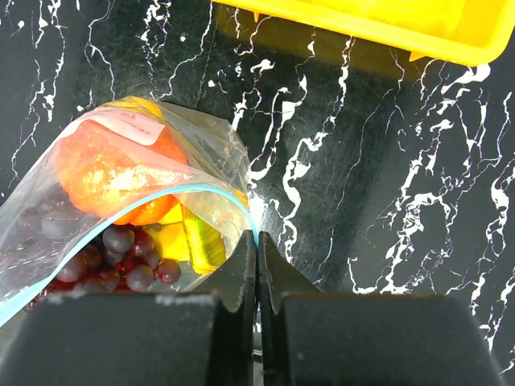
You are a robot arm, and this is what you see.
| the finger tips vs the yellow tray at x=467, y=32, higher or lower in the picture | lower |
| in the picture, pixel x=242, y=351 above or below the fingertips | below |
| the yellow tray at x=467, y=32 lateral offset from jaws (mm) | right: 184 |
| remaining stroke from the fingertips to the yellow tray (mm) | 204 |
